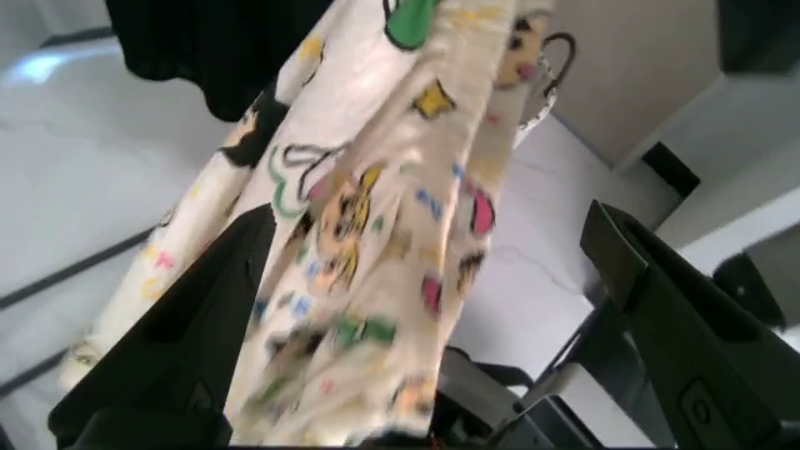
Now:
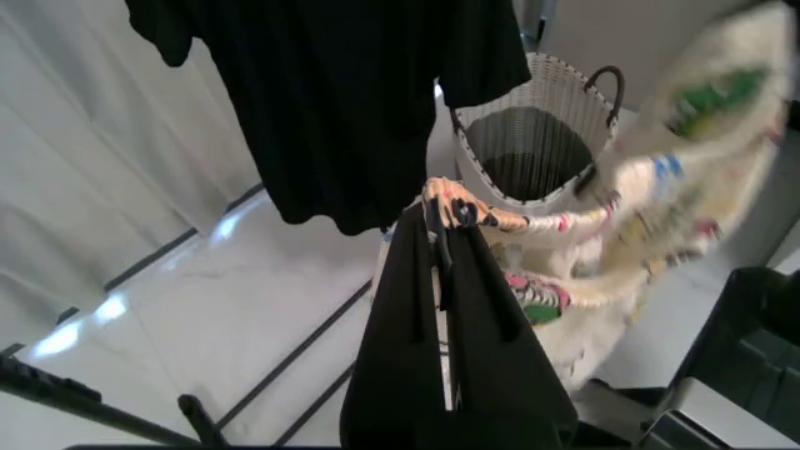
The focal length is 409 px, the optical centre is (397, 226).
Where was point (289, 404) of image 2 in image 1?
[78, 315]
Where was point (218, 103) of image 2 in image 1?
out of view
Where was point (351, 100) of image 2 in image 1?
out of view
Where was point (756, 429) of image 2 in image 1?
[621, 423]
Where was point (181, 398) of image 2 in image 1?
out of view
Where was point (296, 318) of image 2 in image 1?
[119, 210]
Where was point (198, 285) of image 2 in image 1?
out of view
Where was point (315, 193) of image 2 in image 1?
[187, 39]
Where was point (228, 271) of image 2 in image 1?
[26, 125]
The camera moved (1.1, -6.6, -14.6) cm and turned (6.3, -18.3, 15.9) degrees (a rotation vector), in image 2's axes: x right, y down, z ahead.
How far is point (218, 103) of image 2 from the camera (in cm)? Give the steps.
Same point in image 1: out of view, so can't triangulate
Depth ≈ 125.5 cm
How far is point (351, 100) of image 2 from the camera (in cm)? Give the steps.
Same point in image 1: out of view, so can't triangulate
Depth ≈ 59.2 cm
